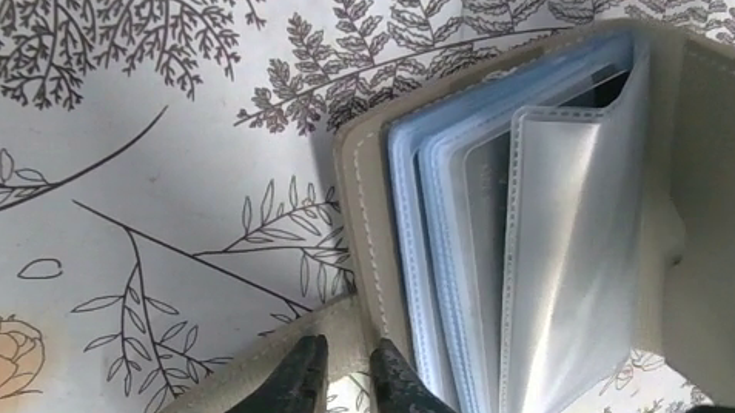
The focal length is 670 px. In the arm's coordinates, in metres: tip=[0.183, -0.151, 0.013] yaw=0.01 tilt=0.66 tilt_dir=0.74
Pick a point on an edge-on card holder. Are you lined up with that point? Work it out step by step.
Edge-on card holder: pixel (570, 276)
Spot straight below the gripper: (336, 342)
Gap right in the picture ≈ 0.054 m
Gap up in the picture ≈ 0.011 m
Picture right, in the arm's axes = (cos(yaw), sin(yaw)) = (cos(0.01), sin(0.01)) = (1.000, 0.010)
Picture up, in the arm's axes = (-sin(yaw), cos(yaw)) = (-0.010, 1.000)
Move = gap right × picture right + gap up × picture up = 0.054 × (1.000, 0.010) + 0.011 × (-0.010, 1.000) = (0.054, 0.012) m
Goal = tip + move = (0.183, -0.151) + (0.054, 0.012) = (0.237, -0.139) m
Length of the move = √(0.054² + 0.012²) = 0.055 m
Lined up (within 0.02 m)? 0.055 ≥ 0.02, so no
